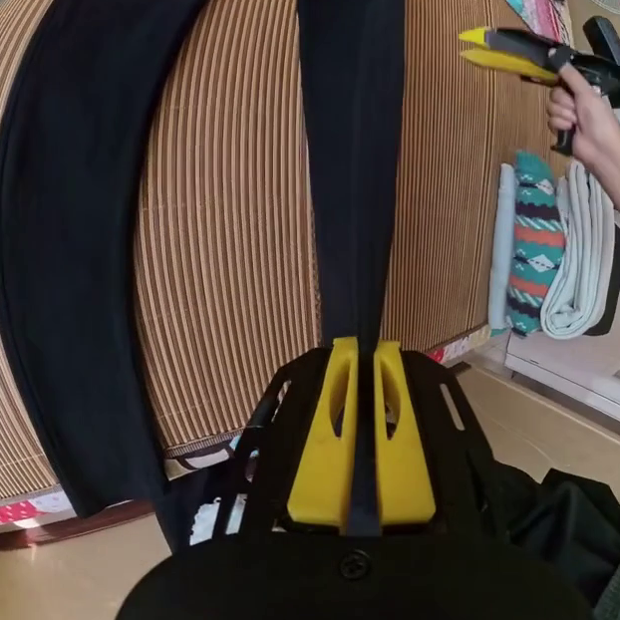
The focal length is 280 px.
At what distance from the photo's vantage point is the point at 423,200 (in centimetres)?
30.9

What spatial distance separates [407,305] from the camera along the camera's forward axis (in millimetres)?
352

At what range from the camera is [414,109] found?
0.261 m

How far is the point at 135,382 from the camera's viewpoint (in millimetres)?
211

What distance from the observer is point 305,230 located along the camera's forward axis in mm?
253

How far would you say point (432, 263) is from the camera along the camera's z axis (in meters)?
0.351

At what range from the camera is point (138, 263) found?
0.198 m

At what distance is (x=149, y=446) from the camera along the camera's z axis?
23.0 cm

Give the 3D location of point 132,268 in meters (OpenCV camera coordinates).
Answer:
(-0.138, -0.034, 0.197)

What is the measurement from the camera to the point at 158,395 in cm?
22.9
